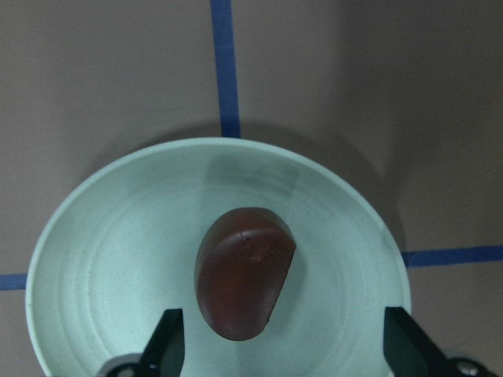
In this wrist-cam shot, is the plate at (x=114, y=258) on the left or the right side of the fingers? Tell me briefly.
The side of the gripper that the plate at (x=114, y=258) is on is the left.

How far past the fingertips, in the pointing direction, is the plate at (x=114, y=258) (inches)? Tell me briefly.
The approach depth from the fingertips to the plate at (x=114, y=258) is about 1.8 in.

